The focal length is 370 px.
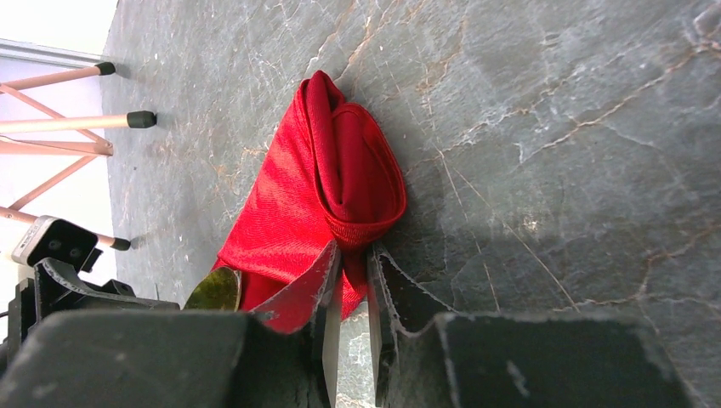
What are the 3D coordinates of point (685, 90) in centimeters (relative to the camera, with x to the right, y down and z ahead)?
(7.0, -2.4, 7.8)

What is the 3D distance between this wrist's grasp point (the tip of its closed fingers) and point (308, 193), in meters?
0.034

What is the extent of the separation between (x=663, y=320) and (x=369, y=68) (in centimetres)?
12.4

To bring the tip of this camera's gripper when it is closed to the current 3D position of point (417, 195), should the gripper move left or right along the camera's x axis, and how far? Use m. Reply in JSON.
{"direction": "right", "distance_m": 0.023}

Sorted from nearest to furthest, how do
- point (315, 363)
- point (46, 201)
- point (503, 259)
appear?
1. point (315, 363)
2. point (503, 259)
3. point (46, 201)

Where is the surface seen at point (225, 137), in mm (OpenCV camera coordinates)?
(-97, -50, 267)

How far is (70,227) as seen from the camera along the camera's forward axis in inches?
12.12

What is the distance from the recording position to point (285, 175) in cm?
17.6

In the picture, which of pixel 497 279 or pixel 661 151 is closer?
pixel 661 151

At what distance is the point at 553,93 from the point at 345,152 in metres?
0.068

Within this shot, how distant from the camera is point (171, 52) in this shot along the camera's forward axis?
358mm

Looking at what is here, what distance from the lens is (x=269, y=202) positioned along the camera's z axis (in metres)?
0.190

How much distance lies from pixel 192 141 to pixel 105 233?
642mm

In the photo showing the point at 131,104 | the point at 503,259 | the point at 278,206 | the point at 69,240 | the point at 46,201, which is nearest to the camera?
the point at 503,259

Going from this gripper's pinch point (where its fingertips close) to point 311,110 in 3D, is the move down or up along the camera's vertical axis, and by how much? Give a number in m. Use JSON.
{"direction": "up", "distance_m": 0.054}

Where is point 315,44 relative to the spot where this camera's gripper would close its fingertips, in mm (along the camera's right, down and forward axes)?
(-19, -94, 27)

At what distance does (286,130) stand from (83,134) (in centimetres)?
49.9

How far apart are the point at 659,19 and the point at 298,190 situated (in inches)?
5.27

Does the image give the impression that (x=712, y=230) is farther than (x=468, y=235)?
No

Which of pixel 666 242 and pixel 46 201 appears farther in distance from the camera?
pixel 46 201

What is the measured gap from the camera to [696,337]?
0.259ft

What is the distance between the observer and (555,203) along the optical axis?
0.324 ft

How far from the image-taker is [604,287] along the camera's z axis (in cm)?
9.1

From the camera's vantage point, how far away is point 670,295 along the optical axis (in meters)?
0.082

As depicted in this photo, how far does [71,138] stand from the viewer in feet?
1.660

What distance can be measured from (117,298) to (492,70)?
26.5 centimetres

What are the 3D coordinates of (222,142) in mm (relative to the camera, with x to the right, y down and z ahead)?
(-101, -47, 272)
